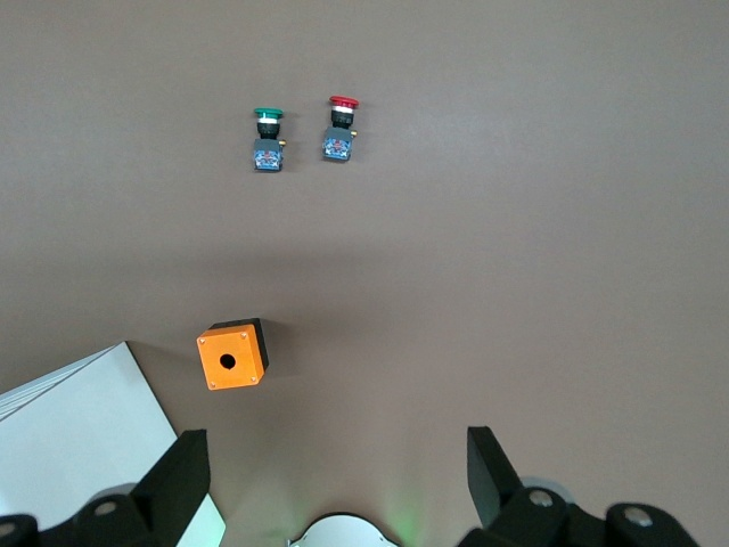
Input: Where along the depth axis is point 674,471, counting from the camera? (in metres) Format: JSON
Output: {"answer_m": 0.683}
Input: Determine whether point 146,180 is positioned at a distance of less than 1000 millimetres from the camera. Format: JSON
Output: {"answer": true}
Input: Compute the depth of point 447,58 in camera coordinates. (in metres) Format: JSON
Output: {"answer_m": 0.567}
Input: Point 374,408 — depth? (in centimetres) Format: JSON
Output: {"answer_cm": 67.7}
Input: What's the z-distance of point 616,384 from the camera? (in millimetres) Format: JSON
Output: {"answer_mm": 656}
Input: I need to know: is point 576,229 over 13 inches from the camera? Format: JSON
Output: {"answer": true}
